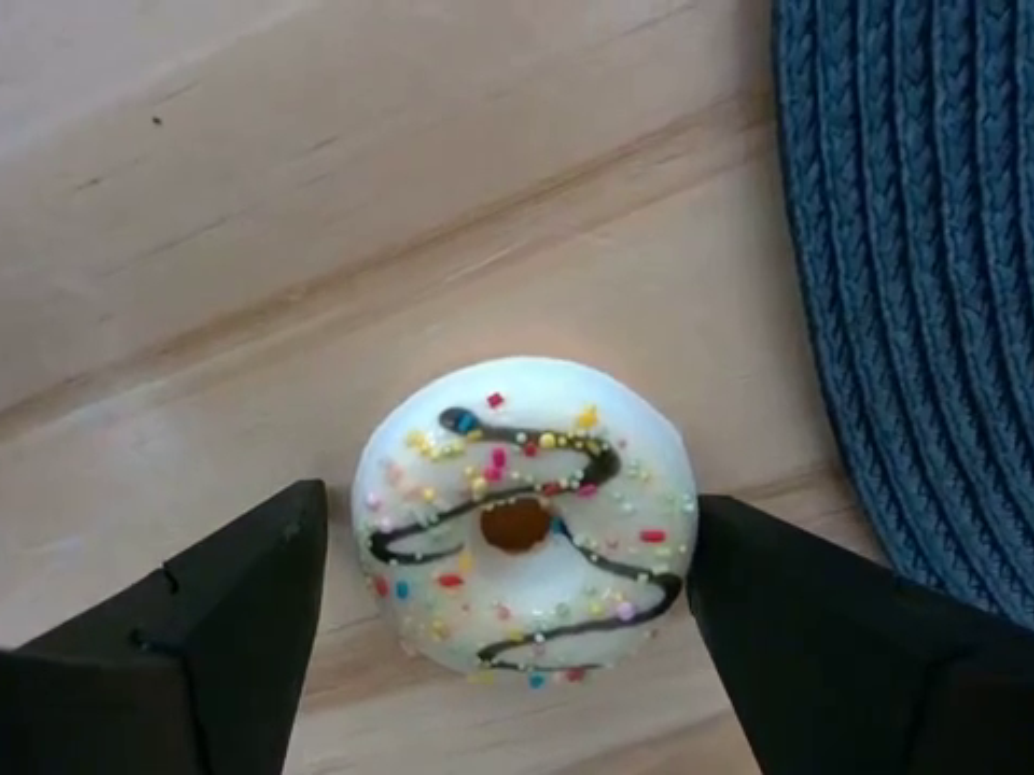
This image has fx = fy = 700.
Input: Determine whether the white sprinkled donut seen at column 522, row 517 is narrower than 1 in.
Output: Nope.
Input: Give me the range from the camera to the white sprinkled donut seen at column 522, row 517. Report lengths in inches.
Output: 3.9
